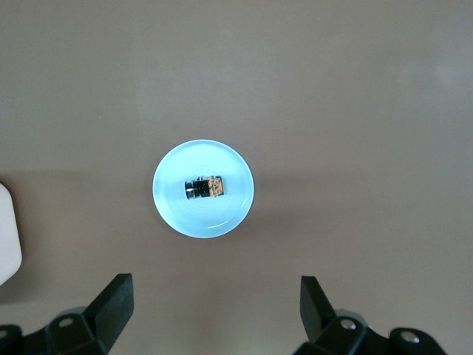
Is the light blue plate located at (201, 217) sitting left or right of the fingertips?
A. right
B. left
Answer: B. left
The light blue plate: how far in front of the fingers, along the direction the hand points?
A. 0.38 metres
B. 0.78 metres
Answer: A. 0.38 metres
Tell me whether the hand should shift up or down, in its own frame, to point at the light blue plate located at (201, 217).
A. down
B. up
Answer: A. down
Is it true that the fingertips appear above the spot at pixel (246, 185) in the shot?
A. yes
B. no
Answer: B. no
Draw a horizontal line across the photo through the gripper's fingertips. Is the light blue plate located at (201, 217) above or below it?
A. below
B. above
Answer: B. above
